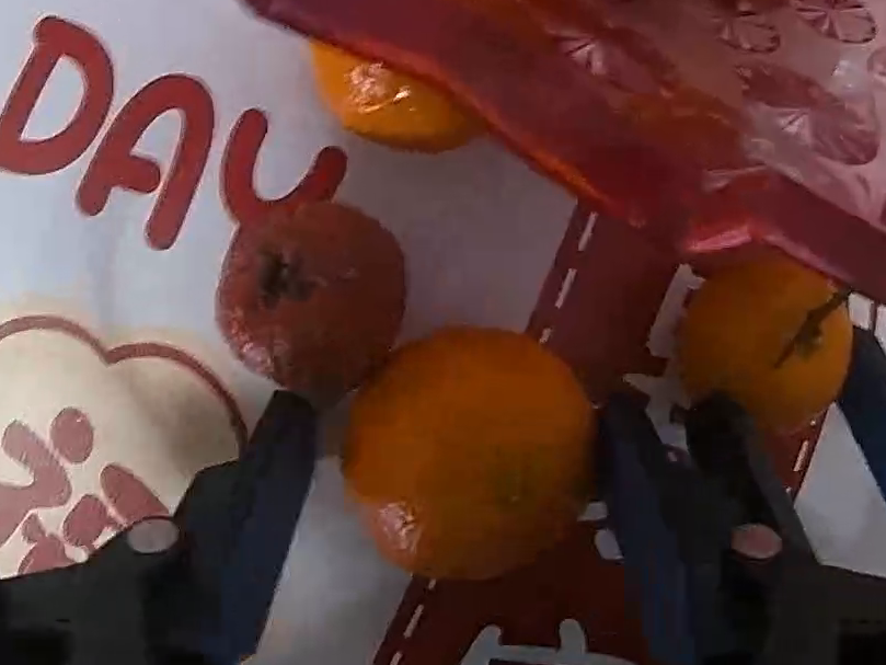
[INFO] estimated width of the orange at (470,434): 4 cm
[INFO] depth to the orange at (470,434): 10 cm
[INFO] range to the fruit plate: 11 cm
